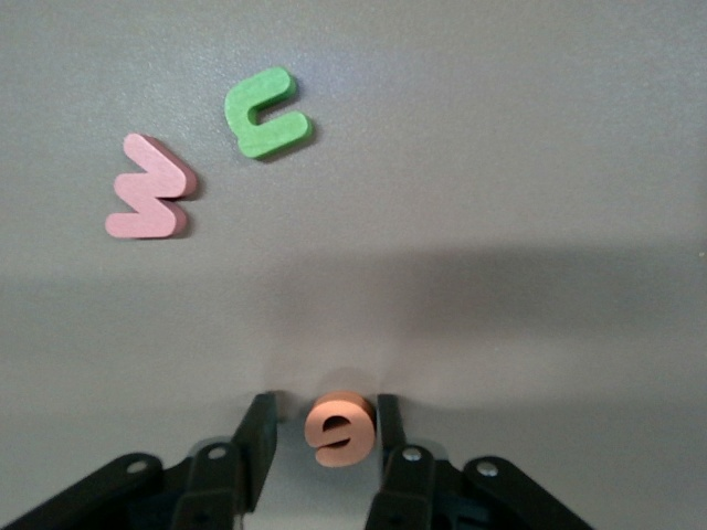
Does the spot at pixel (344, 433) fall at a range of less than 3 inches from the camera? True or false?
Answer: False.
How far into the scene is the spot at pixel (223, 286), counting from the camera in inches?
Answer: 6.1 inches.
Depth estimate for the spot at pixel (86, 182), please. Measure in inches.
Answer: 6.0 inches.
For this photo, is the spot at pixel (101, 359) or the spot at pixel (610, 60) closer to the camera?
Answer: The spot at pixel (610, 60).
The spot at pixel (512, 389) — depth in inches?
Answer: 5.9 inches.
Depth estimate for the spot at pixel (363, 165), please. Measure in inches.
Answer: 5.6 inches.
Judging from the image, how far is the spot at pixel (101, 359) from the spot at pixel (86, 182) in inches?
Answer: 2.6 inches.
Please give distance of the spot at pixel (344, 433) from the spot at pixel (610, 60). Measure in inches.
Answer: 5.9 inches.
